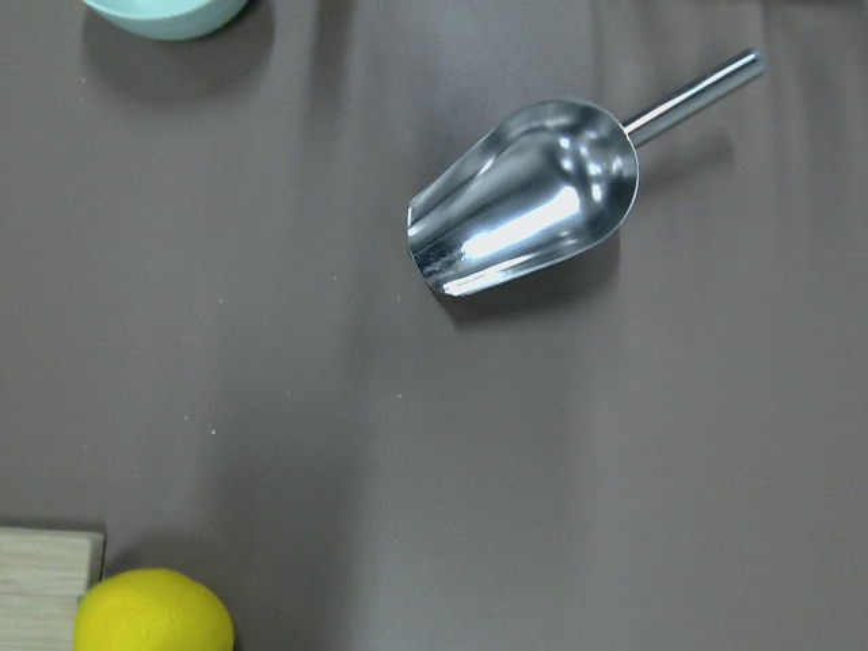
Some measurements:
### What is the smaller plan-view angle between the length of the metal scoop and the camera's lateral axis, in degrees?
About 25°

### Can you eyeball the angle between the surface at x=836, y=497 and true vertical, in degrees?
About 90°

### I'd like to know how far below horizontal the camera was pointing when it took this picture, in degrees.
About 80°

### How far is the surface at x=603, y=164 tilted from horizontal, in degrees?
About 43°

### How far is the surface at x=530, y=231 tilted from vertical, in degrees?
About 87°

